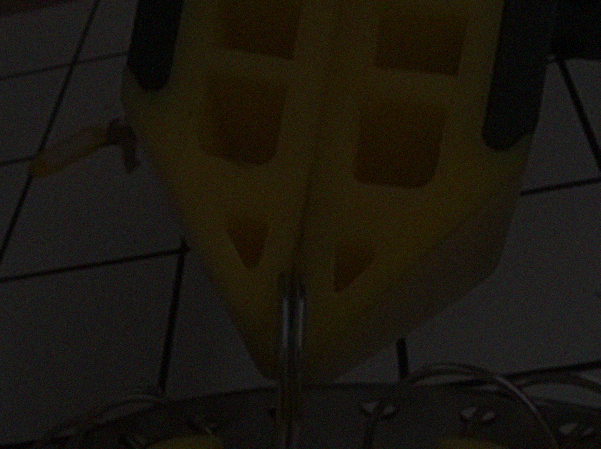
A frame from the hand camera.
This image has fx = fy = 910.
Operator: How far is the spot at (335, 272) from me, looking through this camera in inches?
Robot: Around 4.3 in
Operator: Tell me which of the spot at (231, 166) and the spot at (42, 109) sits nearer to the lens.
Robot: The spot at (231, 166)
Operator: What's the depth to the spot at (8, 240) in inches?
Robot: Around 18.8 in
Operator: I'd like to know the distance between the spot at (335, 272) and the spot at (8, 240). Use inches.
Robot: Around 15.8 in
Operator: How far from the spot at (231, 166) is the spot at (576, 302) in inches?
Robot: Around 11.0 in
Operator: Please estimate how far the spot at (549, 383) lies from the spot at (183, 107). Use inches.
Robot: Around 10.0 in
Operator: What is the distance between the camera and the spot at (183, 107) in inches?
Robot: Around 4.4 in
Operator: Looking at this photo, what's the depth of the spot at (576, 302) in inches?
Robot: Around 14.2 in
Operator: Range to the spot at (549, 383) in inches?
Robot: Around 13.1 in
